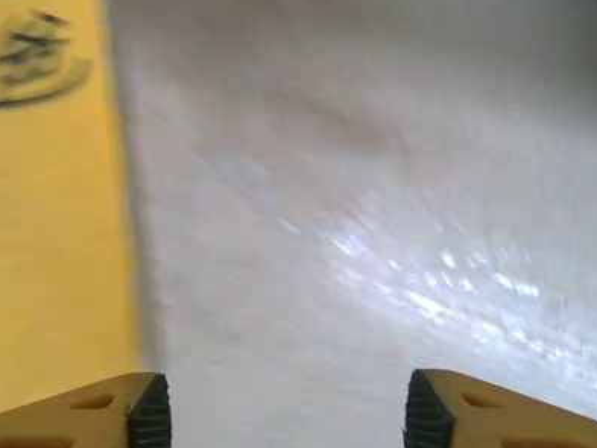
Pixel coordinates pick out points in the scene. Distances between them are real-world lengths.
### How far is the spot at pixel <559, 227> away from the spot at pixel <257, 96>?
Around 94 mm.

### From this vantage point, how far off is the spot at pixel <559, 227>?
Roughly 150 mm.

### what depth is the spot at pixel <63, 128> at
109 mm.

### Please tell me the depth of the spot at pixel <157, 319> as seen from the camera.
I'd say 236 mm.

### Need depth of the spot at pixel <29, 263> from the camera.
109 mm from the camera.

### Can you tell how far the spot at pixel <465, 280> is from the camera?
Maybe 166 mm.

